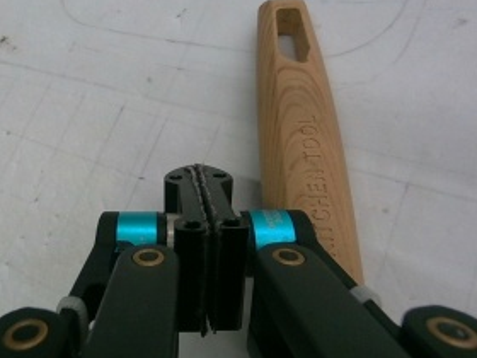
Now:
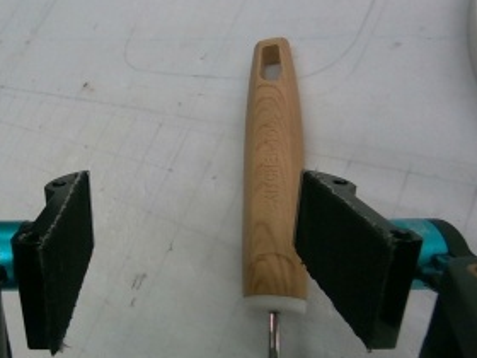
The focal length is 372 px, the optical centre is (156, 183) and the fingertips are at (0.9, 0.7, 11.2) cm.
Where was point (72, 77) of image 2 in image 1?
out of view
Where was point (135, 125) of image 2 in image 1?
[83, 106]
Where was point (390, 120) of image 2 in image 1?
[461, 129]
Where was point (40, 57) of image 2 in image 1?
out of view
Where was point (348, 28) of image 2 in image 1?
out of view
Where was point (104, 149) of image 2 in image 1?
[37, 138]
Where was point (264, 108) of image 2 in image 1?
[295, 102]
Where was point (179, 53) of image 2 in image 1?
[145, 5]
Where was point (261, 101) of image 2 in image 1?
[288, 91]
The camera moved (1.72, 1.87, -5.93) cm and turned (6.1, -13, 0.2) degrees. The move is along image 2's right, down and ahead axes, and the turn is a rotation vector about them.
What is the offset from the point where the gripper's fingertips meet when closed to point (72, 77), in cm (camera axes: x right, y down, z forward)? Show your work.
Same point in image 1: out of view, so can't triangulate
Depth ≈ 27.0 cm
Right of the camera = (x − centre x) × depth / focal length = (72 − 156) × 27.0 / 372 = -6.1 cm
Down from the camera = (y − centre y) × depth / focal length = (77 − 183) × 27.0 / 372 = -7.7 cm
Offset = (right, down, depth) − fingertips = (-6.1, -7.7, 27.0) − (0.9, 0.7, 11.2) = (-7.0, -8.4, 15.8) cm
If I closed now, would that point be between the fingertips? no
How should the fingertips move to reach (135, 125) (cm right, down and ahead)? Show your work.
Same point in image 1: (83, 106)
Lens distortion: small
With the camera's turn undone = (83, 106) rotated by (-6.1, 13, -0.2) degrees = (169, 148)
Disparity in x = 169 − 135 = 34 px
Pixels from centre = 169 − 156 = 13 px
Depth = (focal length × move right − pixels from centre × move ahead) / disparity = (372 × 1.72 − 13 × (-5.93)) / 34 = (639.84 − (-77.09)) / 34 = 716.93 / 34 = 21.1 cm
Right of the camera = (x − centre x) × depth / focal length = (135 − 156) × 21.1 / 372 = -1.2 cm
Down from the camera = (y − centre y) × depth / focal length = (125 − 183) × 21.1 / 372 = -3.3 cm
Offset = (right, down, depth) − fingertips = (-1.2, -3.3, 21.1) − (0.9, 0.7, 11.2) = (-2.1, -4.0, 9.9) cm
If I closed now, would that point be between the fingertips? no
